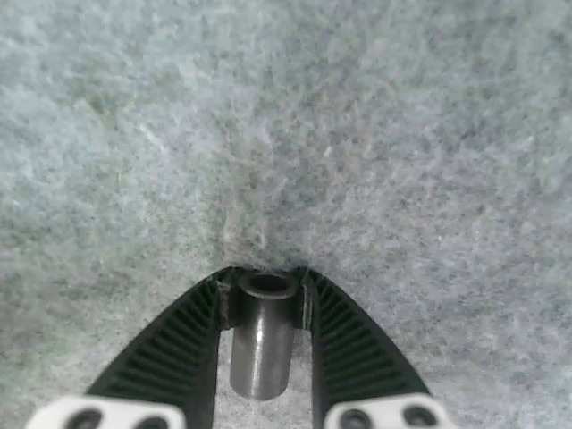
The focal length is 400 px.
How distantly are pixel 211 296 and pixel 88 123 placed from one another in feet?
0.190

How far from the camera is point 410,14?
9.8 cm

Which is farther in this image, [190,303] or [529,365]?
[529,365]

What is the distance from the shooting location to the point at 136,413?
7.2 centimetres

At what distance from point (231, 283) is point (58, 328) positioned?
66mm

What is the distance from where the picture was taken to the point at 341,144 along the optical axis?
0.109 meters

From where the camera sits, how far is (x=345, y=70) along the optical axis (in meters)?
0.102

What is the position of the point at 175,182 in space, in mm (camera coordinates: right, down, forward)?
(-34, -9, 115)

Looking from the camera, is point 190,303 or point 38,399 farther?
point 38,399

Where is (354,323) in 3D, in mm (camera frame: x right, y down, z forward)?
(15, 27, 100)

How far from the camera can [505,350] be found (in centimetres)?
12.7

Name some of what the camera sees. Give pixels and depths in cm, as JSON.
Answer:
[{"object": "sleeve", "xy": [263, 344], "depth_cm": 11.0}]

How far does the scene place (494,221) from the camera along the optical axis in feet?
0.373

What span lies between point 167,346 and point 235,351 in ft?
0.095

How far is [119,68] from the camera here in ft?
0.347

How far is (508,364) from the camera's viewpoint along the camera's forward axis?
0.129 metres

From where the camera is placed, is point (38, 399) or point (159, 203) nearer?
point (159, 203)

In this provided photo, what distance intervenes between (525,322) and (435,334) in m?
0.027
